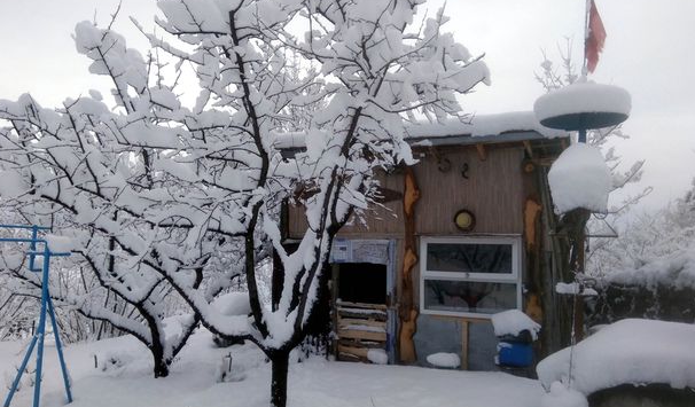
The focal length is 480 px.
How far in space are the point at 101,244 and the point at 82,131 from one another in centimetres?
204

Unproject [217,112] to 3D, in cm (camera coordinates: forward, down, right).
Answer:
(528, -100, -144)

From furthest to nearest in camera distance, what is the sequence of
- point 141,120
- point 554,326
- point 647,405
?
point 554,326, point 141,120, point 647,405

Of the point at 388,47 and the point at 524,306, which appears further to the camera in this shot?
the point at 524,306

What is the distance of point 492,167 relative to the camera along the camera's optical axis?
806 cm

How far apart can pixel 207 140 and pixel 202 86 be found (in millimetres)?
901

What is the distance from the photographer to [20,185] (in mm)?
5719

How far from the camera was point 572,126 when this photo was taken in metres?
5.84

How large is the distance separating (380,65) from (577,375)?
3.81m

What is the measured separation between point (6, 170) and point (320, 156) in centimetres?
414

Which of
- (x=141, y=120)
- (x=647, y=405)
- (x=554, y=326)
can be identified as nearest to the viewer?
(x=647, y=405)

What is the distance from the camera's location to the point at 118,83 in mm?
6250

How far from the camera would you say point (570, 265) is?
5.77 metres

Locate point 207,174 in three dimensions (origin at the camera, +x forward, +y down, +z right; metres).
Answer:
(5.46, -0.33, -1.60)

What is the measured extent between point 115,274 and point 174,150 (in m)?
3.20

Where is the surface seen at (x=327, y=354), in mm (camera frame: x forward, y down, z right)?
(9076, 2859, -378)

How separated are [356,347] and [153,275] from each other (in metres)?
3.79

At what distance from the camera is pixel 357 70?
524 centimetres

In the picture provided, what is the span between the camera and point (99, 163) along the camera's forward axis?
5.80 meters

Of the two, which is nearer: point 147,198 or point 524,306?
point 147,198

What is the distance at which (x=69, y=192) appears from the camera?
19.7 feet

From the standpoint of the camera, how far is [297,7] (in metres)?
4.87
